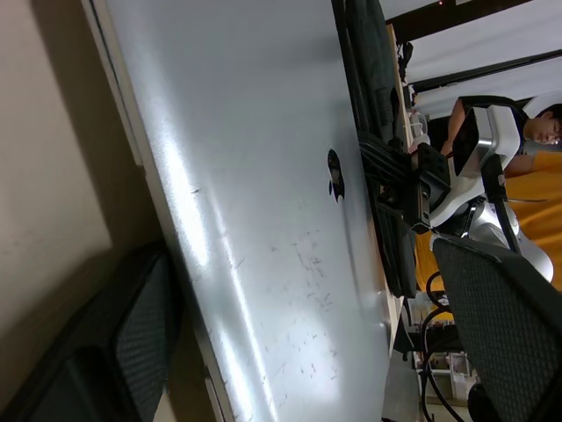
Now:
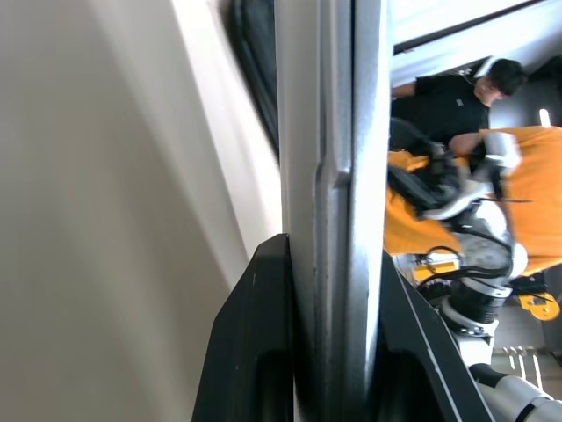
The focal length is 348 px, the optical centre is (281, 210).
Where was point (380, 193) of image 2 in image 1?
moved
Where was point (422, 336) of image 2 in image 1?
on the gripper
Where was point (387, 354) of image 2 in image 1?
on the gripper
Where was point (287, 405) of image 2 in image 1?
on the gripper
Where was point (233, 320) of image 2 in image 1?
on the gripper
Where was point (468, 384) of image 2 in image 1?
on the gripper
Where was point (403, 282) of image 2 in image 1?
on the gripper
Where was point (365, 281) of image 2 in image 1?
moved
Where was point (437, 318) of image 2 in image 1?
on the gripper
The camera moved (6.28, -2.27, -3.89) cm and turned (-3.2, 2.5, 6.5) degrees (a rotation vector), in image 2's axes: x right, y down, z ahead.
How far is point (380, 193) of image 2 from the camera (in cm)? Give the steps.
Match in image 1: it moved, so can't triangulate
Estimated depth ~ 5.7 cm
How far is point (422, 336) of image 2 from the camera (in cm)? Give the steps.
Match in image 1: it moves with the camera, so can't triangulate
Estimated depth ~ 6.1 cm
